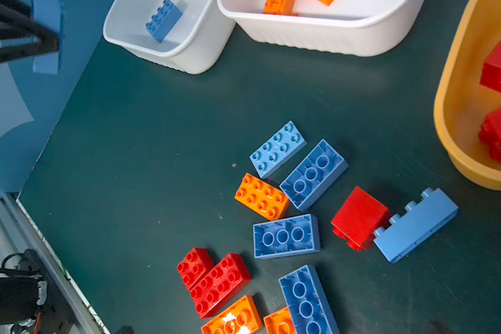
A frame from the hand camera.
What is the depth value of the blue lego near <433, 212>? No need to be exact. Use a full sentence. Relative to the camera, the blue lego near <433, 212> sits at a depth of 23 centimetres.
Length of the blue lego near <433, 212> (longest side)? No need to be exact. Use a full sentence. The actual length of the blue lego near <433, 212> is close to 6 centimetres.
